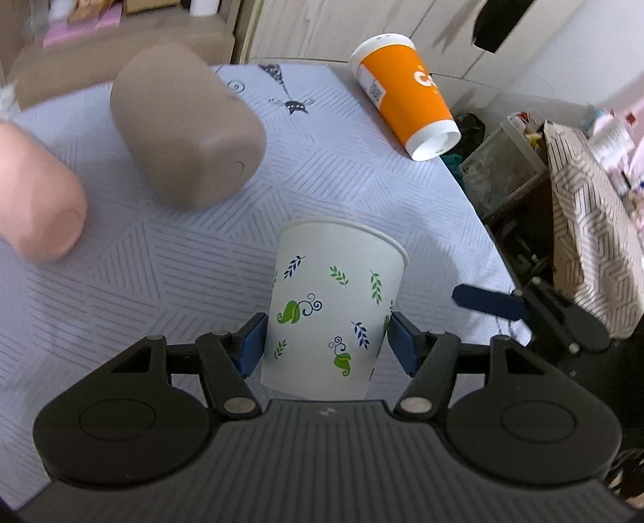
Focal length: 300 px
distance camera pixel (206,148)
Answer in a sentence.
The range from the camera to pixel (206,148) is 0.137 meters.

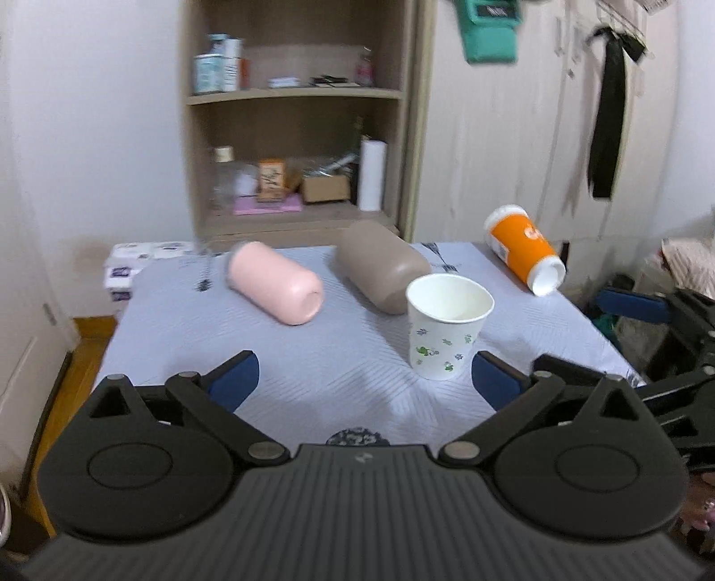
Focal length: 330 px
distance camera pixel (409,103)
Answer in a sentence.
The range from the camera to pixel (409,103) is 0.657 meters.

